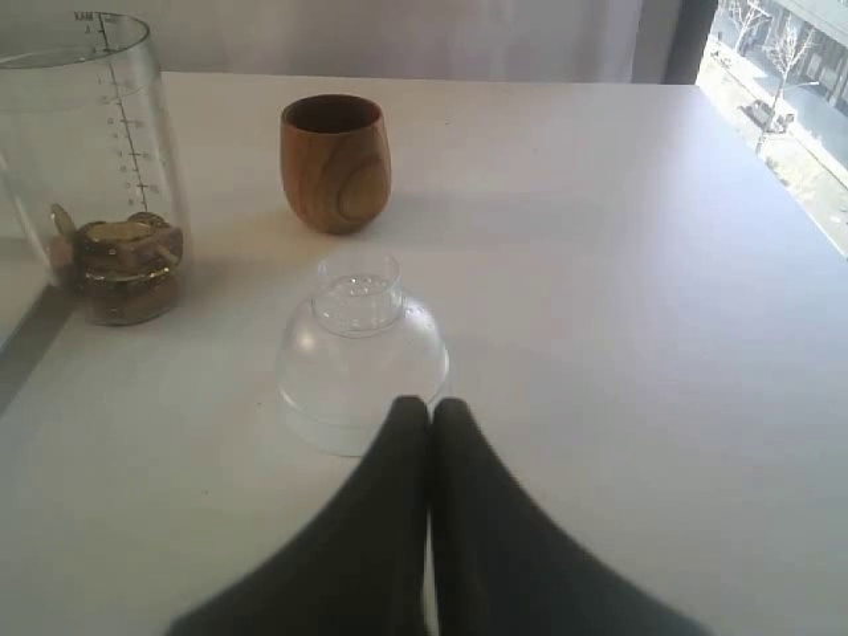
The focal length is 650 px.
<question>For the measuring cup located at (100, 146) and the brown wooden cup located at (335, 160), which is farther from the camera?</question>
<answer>the brown wooden cup</answer>
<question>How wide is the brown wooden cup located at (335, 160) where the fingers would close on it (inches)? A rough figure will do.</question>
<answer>~3 in</answer>
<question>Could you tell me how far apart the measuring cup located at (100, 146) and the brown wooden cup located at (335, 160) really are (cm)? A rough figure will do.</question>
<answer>~14 cm</answer>
